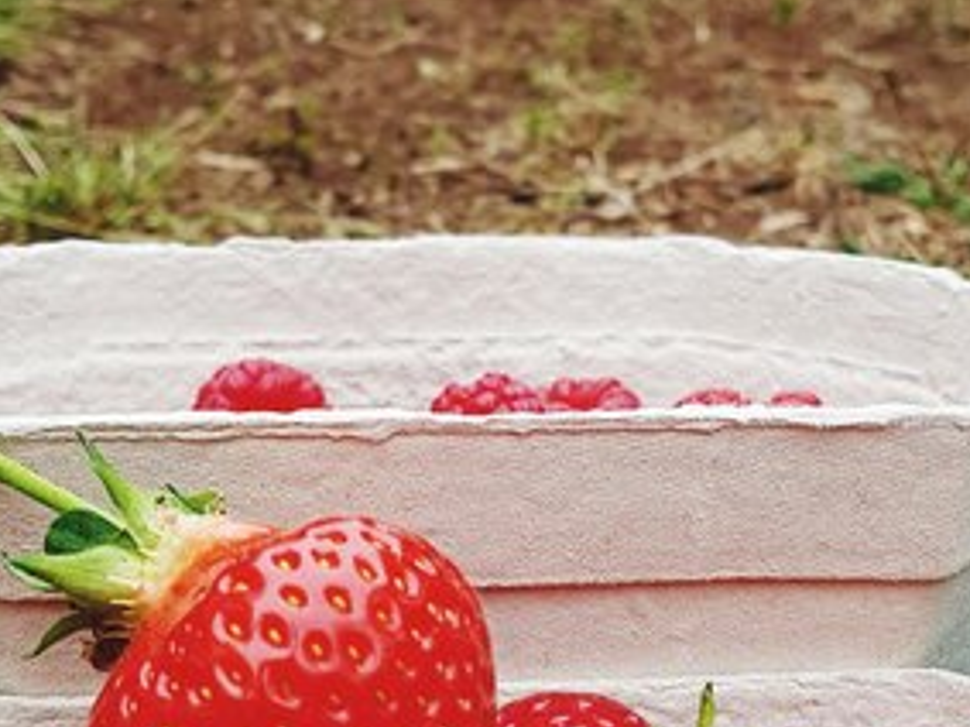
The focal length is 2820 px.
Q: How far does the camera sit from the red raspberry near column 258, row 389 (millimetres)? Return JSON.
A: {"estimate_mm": 365}
